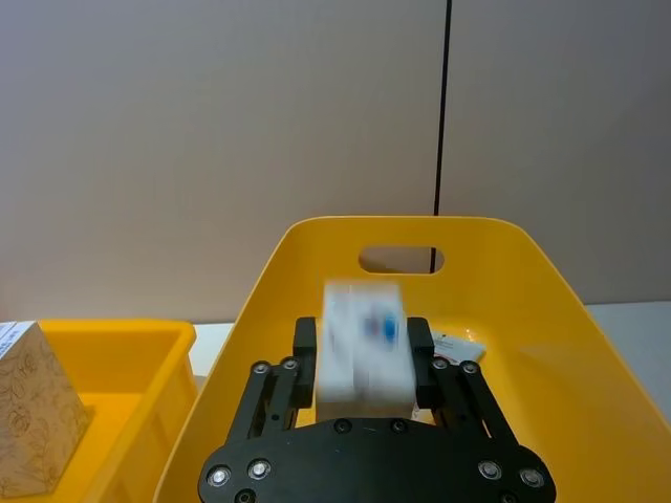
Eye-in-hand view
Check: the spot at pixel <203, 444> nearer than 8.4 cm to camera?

no

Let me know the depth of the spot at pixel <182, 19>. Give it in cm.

31.1 cm

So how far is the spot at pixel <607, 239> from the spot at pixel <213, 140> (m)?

0.387 m

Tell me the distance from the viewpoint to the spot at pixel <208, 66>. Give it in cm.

32.7 cm

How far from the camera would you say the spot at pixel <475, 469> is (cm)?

10.8 cm

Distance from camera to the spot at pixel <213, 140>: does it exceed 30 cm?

yes

